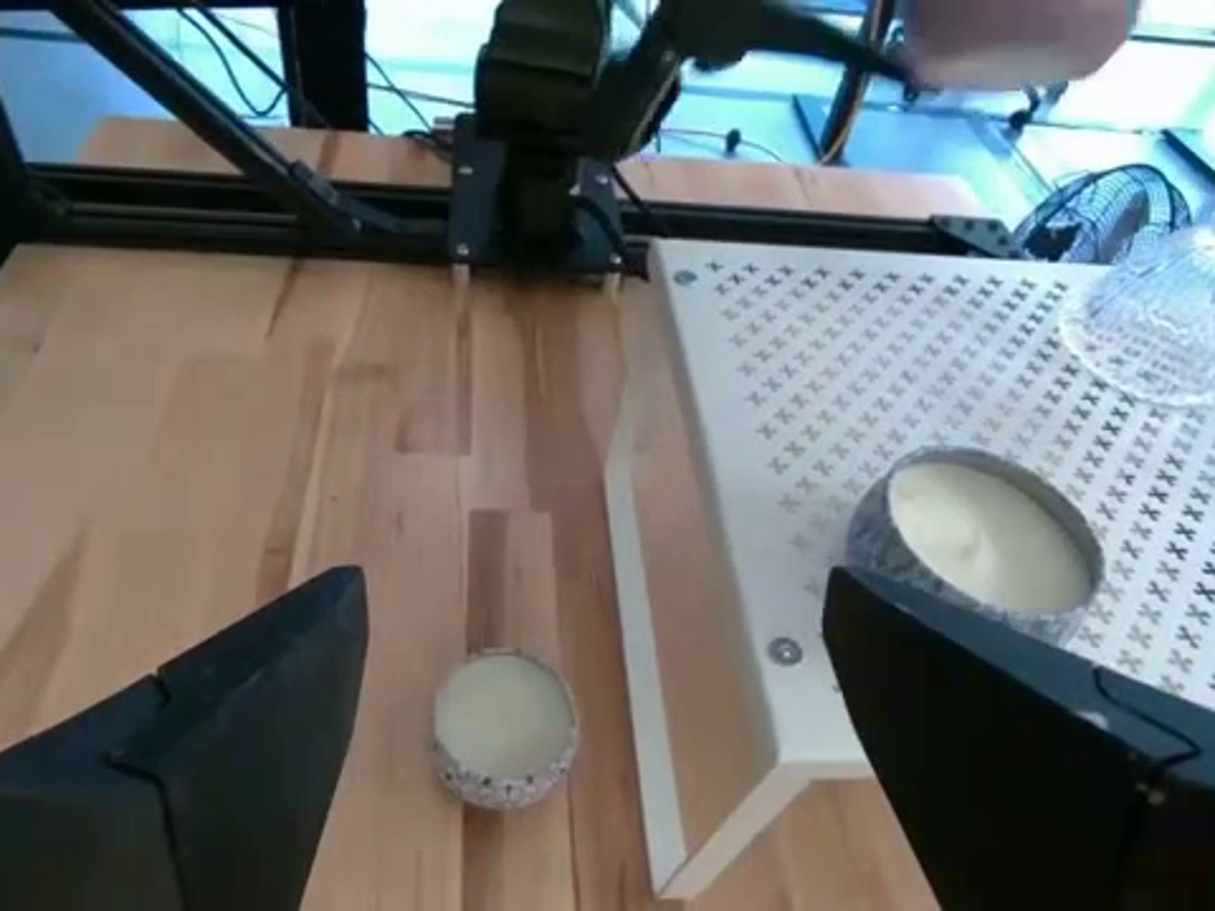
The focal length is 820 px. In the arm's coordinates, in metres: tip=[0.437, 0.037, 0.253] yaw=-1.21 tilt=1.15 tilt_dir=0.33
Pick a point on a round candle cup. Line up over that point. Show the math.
Round candle cup: pixel (970, 532)
Going straight down, the gripper lands: below the picture
Gap right in the picture ≈ 0.110 m
Gap up in the picture ≈ 0.075 m
Picture right, in the arm's axes = (cos(yaw), sin(yaw)) = (cos(-1.21), sin(-1.21)) = (0.353, -0.936)
Picture up, in the arm's axes = (-sin(yaw), cos(yaw)) = (0.936, 0.353)
Move = gap right × picture right + gap up × picture up = 0.110 × (0.353, -0.936) + 0.075 × (0.936, 0.353) = (0.109, -0.076) m
Goal = tip + move = (0.437, 0.037) + (0.109, -0.076) = (0.546, -0.039) m
Length of the move = √(0.109² + (-0.076)²) = 0.133 m
Lined up to begin with (within 0.02 m)? 0.133 ≥ 0.02, so no
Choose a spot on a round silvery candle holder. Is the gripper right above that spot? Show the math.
Round silvery candle holder: pixel (869, 517)
Going straight down, the gripper lands: below the picture
Gap right in the picture ≈ 0.086 m
Gap up in the picture ≈ 0.084 m
Picture right, in the arm's axes = (cos(yaw), sin(yaw)) = (cos(-1.21), sin(-1.21)) = (0.353, -0.936)
Picture up, in the arm's axes = (-sin(yaw), cos(yaw)) = (0.936, 0.353)
Move = gap right × picture right + gap up × picture up = 0.086 × (0.353, -0.936) + 0.084 × (0.936, 0.353) = (0.109, -0.051) m
Goal = tip + move = (0.437, 0.037) + (0.109, -0.051) = (0.546, -0.014) m
Length of the move = √(0.109² + (-0.051)²) = 0.120 m
Lined up (within 0.02 m)? 0.120 ≥ 0.02, so no
